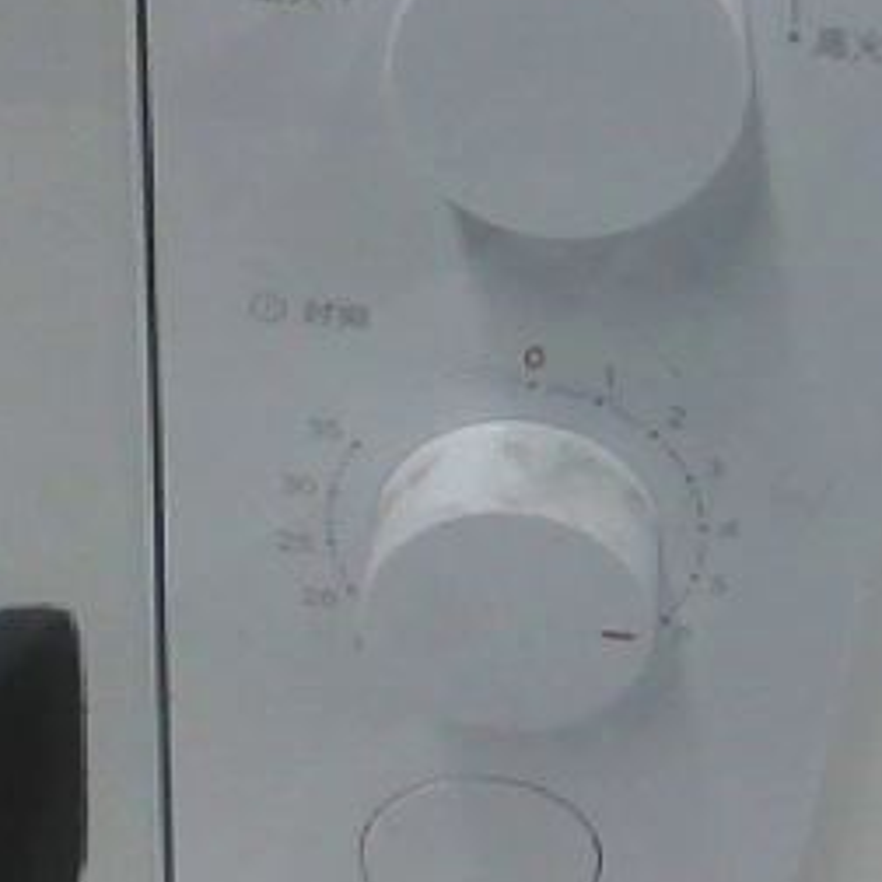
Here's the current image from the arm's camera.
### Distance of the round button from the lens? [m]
0.254 m

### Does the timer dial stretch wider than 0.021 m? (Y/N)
Y

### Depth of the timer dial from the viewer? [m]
0.204 m

